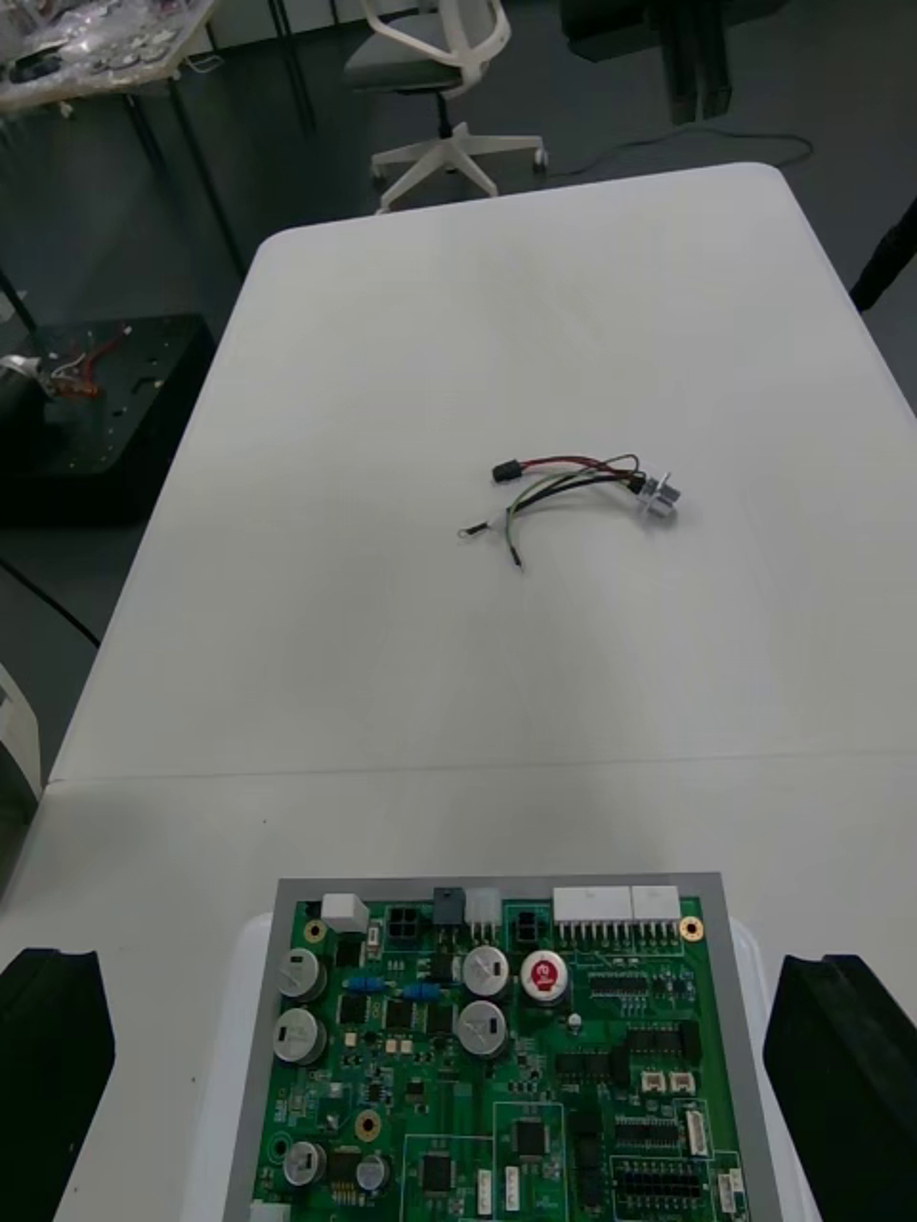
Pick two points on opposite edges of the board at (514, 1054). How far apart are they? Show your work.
Actual size ≈ 16.7 cm
Endpoints: (276, 1054), (723, 1054)
Size in the image = 723 − 276 = 447 px
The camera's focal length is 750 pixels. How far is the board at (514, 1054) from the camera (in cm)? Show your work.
Depth = focal length × actual size / size in the image = 750 × 16.7 / 447 = 28.0 cm
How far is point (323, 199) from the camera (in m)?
2.831
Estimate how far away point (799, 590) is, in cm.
56.9
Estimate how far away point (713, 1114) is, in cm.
26.3
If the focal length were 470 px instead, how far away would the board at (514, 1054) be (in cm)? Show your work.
Depth = focal length × actual size / size in the image = 470 × 16.7 / 447 = 17.6 cm
